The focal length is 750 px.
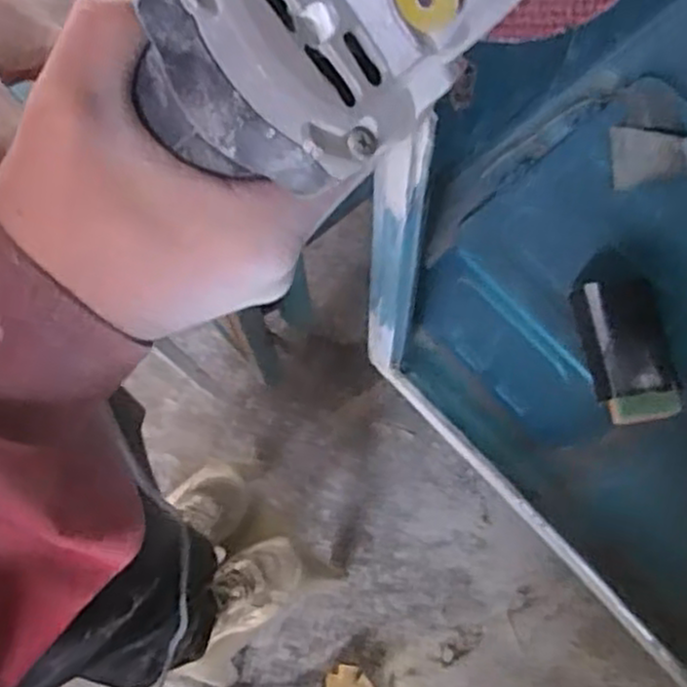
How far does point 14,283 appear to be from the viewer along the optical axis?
21.4cm

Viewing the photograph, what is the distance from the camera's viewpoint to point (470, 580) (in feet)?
4.883

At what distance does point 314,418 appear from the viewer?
161.9 centimetres

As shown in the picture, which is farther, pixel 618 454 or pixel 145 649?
pixel 618 454

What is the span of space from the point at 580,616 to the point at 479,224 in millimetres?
897

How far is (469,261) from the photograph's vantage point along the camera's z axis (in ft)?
3.023

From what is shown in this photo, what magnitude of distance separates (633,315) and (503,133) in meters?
0.273

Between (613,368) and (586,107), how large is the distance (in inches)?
14.57

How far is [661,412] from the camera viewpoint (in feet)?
2.702

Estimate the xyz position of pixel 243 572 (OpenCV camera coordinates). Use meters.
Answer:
(-0.152, 0.353, 1.162)

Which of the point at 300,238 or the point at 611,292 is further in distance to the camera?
the point at 611,292

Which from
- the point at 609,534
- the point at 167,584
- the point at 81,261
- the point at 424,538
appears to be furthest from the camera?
the point at 424,538

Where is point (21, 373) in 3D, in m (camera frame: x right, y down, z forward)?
(-0.092, 0.009, 0.221)

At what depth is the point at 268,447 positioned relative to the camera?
1603 mm

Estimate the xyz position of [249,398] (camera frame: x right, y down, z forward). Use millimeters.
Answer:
(-199, 120, 1639)

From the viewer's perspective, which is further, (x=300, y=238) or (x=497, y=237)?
(x=497, y=237)

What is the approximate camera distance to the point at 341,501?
1.545 meters

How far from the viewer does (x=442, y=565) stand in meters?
1.505

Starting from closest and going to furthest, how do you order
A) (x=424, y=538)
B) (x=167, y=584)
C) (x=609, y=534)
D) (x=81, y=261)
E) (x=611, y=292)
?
(x=81, y=261)
(x=167, y=584)
(x=611, y=292)
(x=609, y=534)
(x=424, y=538)

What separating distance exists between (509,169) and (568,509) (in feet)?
1.762

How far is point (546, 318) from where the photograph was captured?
2.893 ft

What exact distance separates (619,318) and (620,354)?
0.142 ft

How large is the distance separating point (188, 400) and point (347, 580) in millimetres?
518
